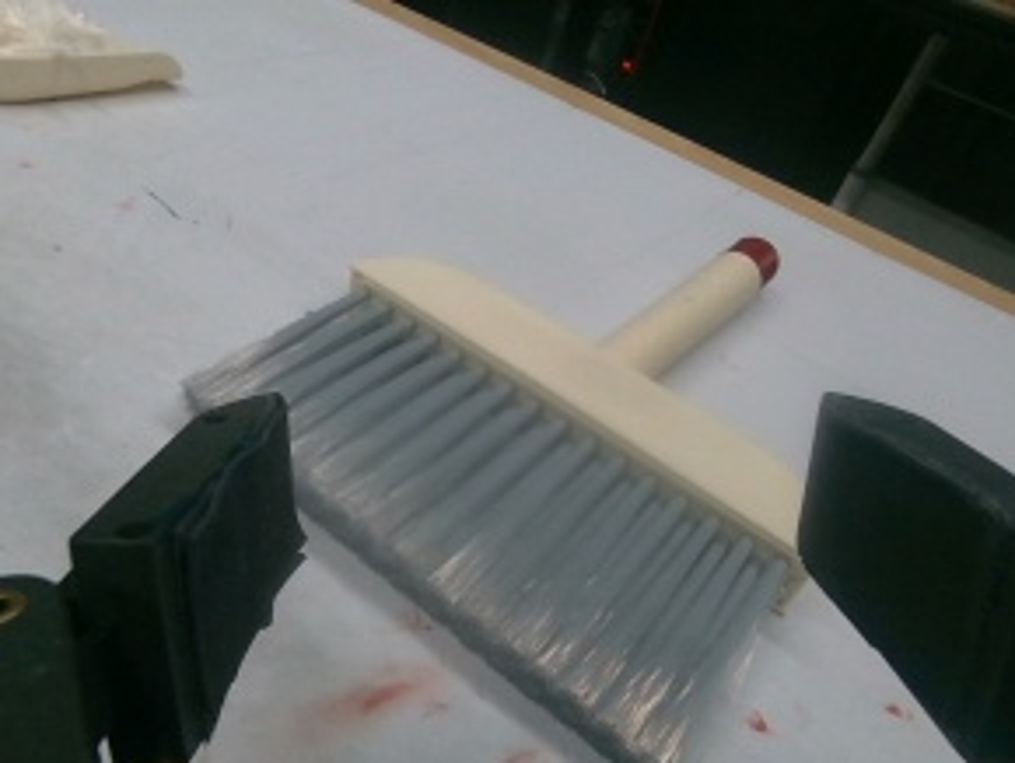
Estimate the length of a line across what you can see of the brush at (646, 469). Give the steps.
Actual span ~ 15.2 cm
Edge pixels: (393, 260), (793, 590)
Span in pixels = sqrt((793 - 393)**2 + (590 - 260)**2) = 519 px
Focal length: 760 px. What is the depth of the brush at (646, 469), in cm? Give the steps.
Distance from the camera = focal length * actual span / span in pixels = 760 * 15.2 / 519 = 22.3 cm
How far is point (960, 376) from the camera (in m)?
0.329
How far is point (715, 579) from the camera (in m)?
0.187
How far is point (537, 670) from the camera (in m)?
0.162
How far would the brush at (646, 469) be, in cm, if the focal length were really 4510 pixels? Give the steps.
Distance from the camera = focal length * actual span / span in pixels = 4510 * 15.2 / 519 = 132.1 cm
